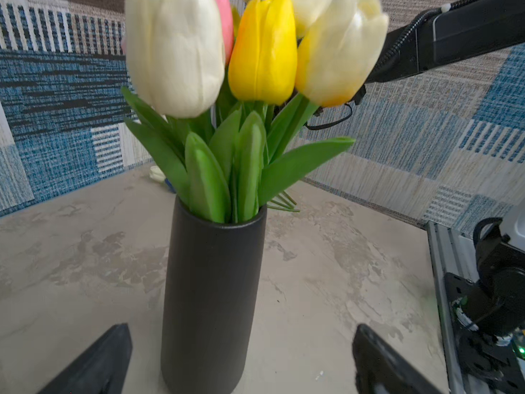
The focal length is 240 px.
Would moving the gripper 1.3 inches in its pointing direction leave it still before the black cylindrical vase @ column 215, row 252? yes
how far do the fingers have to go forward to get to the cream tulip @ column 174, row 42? 1.1 inches
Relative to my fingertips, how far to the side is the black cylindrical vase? left 0.6 inches
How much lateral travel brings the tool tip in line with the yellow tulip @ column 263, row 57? right 0.5 inches
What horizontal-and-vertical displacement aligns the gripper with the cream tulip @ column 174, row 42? left 0.8 inches, up 3.7 inches
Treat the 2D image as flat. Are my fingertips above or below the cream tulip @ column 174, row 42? below
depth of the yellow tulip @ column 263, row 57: 4.1 inches
